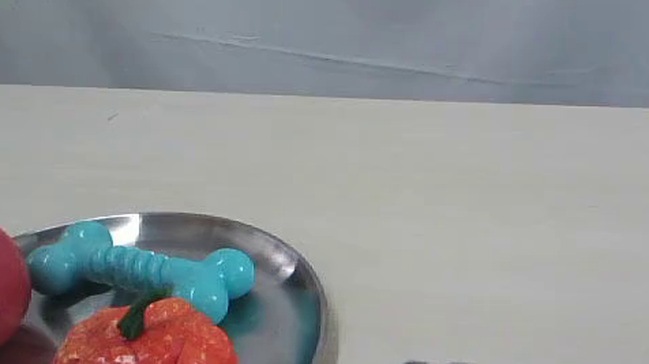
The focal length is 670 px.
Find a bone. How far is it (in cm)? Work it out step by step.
Position in the image: (141, 271)
Edge pixels: (30, 251), (251, 288)
Size in the image = sqrt((251 - 30)**2 + (288 - 251)**2) = 224 px
Physical size ~ 13.9 cm
Depth = focal length * physical size / size in the image = 670 * 13.9 / 224 = 41.6 cm
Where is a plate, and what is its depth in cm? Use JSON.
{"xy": [295, 334], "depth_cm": 38.5}
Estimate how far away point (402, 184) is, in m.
0.541
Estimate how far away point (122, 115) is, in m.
0.658
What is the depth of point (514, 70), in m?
0.971
